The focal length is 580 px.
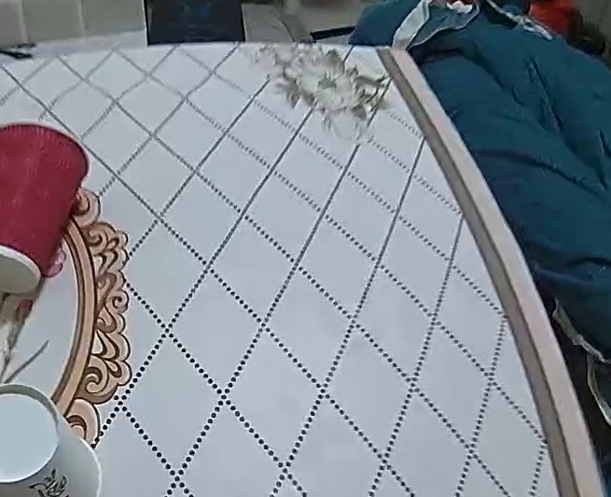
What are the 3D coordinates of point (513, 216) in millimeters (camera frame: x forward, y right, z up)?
(1197, 454, 86)

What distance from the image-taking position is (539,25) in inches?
68.87

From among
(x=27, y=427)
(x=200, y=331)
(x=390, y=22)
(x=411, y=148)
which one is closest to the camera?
(x=27, y=427)

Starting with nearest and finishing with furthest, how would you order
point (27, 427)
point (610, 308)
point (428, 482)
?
point (27, 427)
point (428, 482)
point (610, 308)

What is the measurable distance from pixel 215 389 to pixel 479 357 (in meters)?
0.185

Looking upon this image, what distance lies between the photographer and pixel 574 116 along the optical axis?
1.334 m

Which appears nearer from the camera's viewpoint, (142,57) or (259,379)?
(259,379)

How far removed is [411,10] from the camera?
5.168ft

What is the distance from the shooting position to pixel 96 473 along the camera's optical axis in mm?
272

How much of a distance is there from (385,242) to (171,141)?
0.191 m

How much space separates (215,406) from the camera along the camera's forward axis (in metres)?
0.323

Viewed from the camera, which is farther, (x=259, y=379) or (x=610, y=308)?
(x=610, y=308)

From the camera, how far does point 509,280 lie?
440 millimetres

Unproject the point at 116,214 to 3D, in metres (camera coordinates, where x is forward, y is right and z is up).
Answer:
(0.404, -0.136, 0.027)

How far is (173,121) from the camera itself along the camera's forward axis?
48.5 cm

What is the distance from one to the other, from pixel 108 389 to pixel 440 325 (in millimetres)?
228

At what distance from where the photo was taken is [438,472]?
324mm

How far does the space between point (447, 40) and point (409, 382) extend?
1366 millimetres

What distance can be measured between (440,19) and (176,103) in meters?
1.257

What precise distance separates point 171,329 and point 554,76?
1409 millimetres

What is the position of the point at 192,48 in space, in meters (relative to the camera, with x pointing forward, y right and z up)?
(0.571, -0.106, 0.212)

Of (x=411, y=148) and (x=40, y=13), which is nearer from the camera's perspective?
(x=411, y=148)

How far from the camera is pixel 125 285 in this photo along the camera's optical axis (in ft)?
1.201
